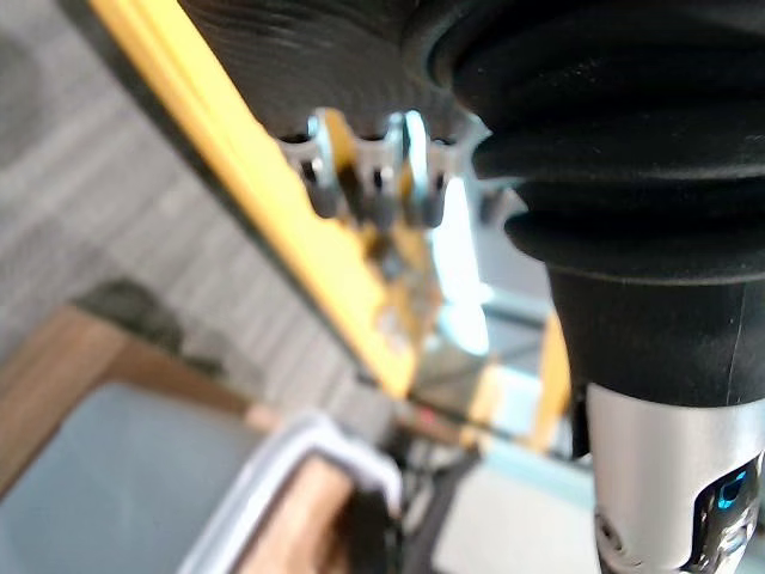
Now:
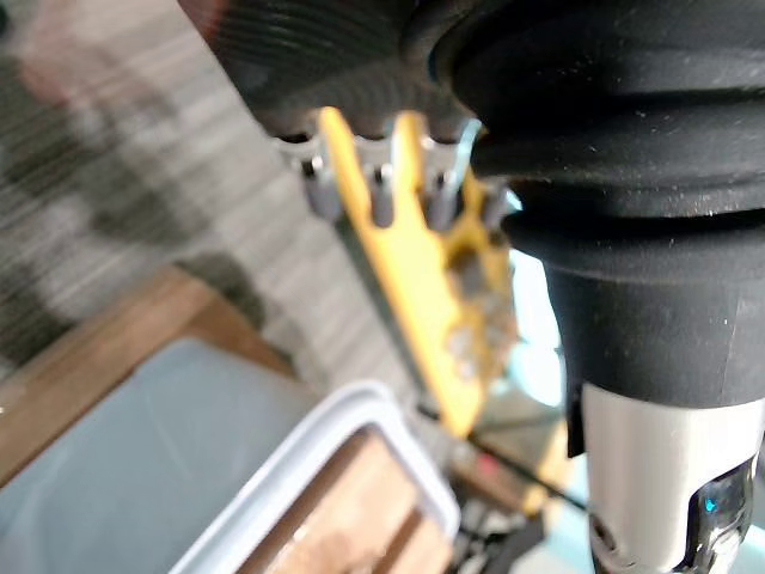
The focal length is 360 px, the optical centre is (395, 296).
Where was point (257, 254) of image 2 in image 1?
[163, 271]
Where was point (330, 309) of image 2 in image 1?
[254, 308]
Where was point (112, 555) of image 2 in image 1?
out of view
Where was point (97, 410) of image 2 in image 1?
[29, 477]
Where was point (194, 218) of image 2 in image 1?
[83, 249]
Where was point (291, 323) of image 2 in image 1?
[212, 330]
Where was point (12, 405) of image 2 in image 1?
out of view
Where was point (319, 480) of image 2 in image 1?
[267, 508]
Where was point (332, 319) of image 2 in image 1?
[258, 318]
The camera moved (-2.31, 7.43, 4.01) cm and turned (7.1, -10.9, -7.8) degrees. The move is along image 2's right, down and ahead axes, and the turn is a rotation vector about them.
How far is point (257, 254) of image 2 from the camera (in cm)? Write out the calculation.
In image 1: (163, 271)
Lens distortion: small
Corrected for the turn = (163, 271) rotated by (-7.1, 10.9, 7.8) degrees = (253, 292)
Disparity in y = 292 - 254 = 38 px
Pixels from centre = 292 - 296 = -4 px
Depth = (focal length × move down - pixels from centre × move ahead) / disparity = (360 × 7.43 - (-4) × 4.01) / 38 = (2674.8 - (-16.04)) / 38 = 2690.84 / 38 = 70.8 cm
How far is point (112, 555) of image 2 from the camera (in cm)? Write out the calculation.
In image 1: out of view, so can't triangulate
Depth by eye ≈ 25.9 cm
